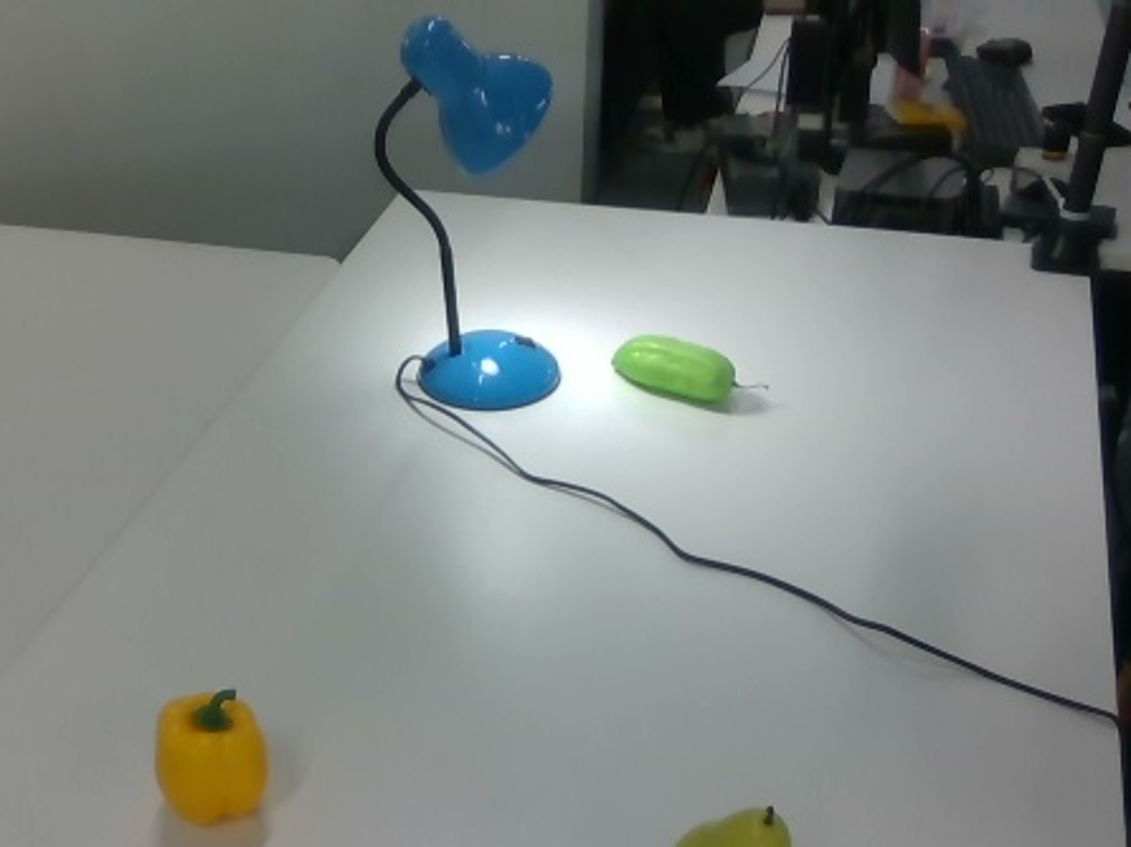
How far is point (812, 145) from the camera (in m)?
1.11
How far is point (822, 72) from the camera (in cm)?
106.0
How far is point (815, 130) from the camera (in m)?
1.10
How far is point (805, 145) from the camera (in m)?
1.11
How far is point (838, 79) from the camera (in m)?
1.09
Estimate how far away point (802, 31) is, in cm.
105.6
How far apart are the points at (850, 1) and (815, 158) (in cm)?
10.7
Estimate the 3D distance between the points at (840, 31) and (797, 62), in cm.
4.2
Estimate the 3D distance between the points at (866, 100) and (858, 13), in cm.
8.3
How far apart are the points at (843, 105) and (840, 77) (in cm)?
9.9
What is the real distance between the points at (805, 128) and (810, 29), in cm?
7.2
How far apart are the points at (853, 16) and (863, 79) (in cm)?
7.9
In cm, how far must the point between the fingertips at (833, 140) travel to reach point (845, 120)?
4.4
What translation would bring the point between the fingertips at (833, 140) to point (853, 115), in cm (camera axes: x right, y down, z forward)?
2.3, -2.7, 2.6
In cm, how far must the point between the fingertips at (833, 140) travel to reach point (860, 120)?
4.4
